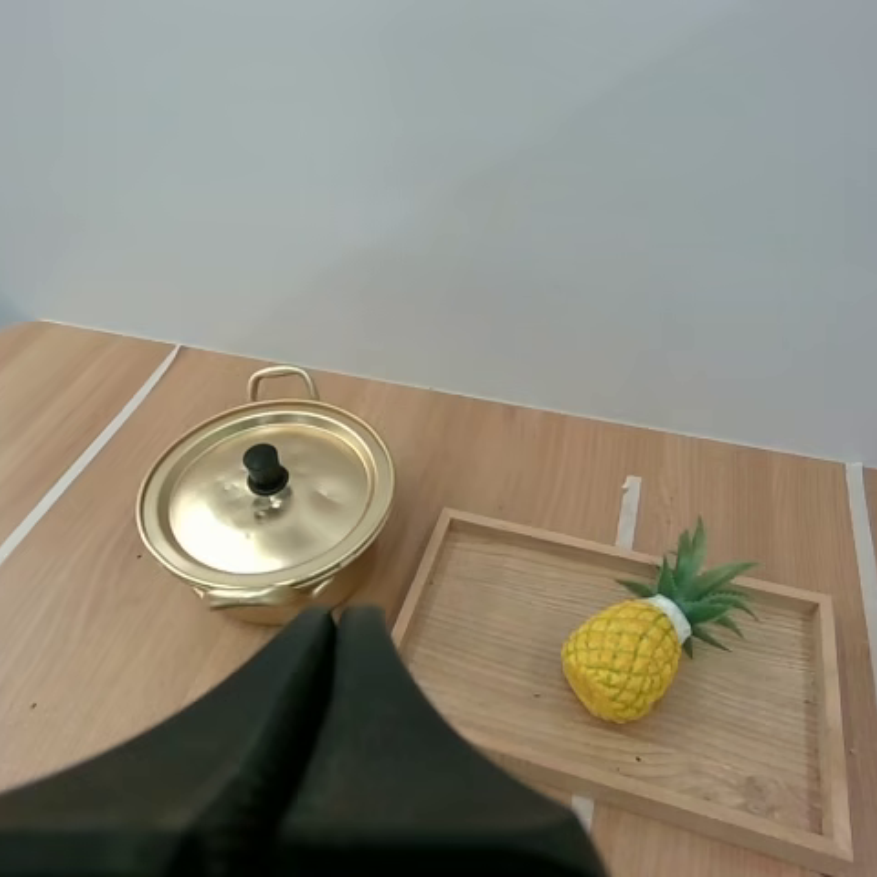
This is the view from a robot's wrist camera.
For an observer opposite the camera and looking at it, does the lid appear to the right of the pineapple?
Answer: yes
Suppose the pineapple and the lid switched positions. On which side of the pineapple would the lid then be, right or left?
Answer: right
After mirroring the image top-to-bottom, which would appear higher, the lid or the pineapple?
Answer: the pineapple
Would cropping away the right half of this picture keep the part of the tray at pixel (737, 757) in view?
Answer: no
